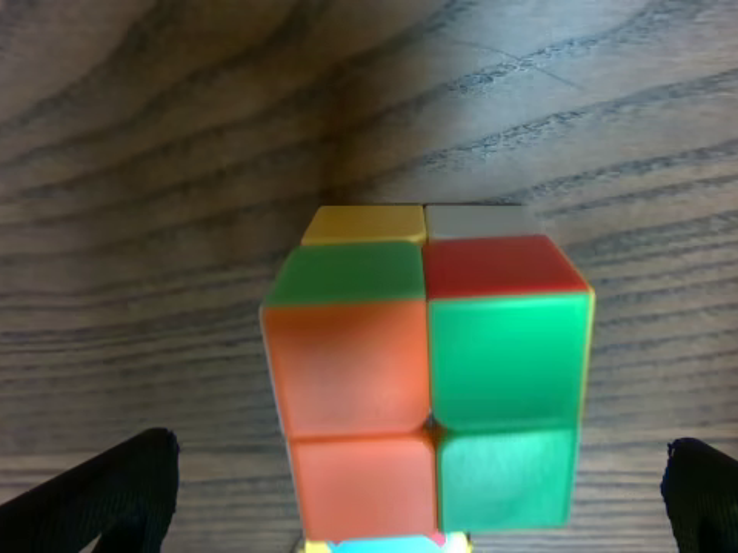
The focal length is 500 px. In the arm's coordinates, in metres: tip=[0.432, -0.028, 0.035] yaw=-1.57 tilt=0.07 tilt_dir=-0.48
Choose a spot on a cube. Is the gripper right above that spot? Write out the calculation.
Cube: pixel (366, 478)
Where the gripper would land: (418, 455)
Offset right in the image ≈ -0.009 m
Offset up in the image ≈ 0.004 m
Image right, in the arm's axes = (cos(yaw), sin(yaw)) = (cos(-1.57), sin(-1.57)) = (0.001, -1.000)
Image up, in the arm's axes = (-sin(yaw), cos(yaw)) = (1.000, 0.001)
Move = offset right × image right + offset up × image up = -0.009 × (0.001, -1.000) + 0.004 × (1.000, 0.001) = (0.004, 0.009) m
Goal = tip + move = (0.432, -0.028) + (0.004, 0.009) = (0.436, -0.019) m
Length of the move = √(0.004² + 0.009²) = 0.010 m
Lined up (within 0.02 m)? 0.010 < 0.02, so yes
